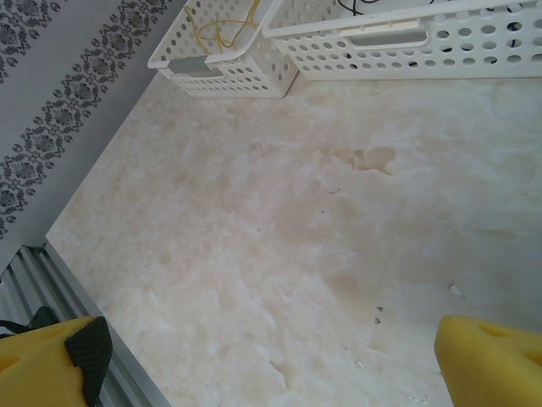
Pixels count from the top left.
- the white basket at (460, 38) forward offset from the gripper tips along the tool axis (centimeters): 20
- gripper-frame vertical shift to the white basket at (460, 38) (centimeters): up: 8
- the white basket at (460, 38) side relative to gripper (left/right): right
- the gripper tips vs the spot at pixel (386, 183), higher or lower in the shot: lower
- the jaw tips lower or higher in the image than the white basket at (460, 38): lower
